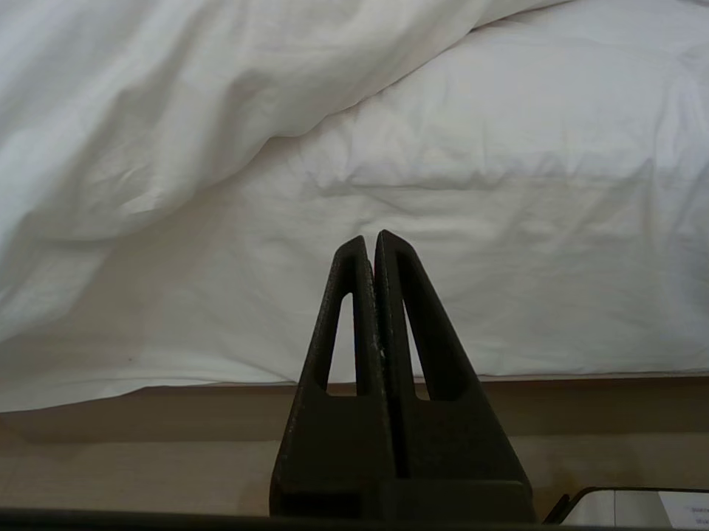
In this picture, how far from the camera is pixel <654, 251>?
~39.5cm

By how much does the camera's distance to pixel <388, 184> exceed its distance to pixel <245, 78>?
~8.2cm

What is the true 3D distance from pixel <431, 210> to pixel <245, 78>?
~17.2cm

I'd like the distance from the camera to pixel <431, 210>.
~37.9cm

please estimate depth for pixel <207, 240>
~38.8cm

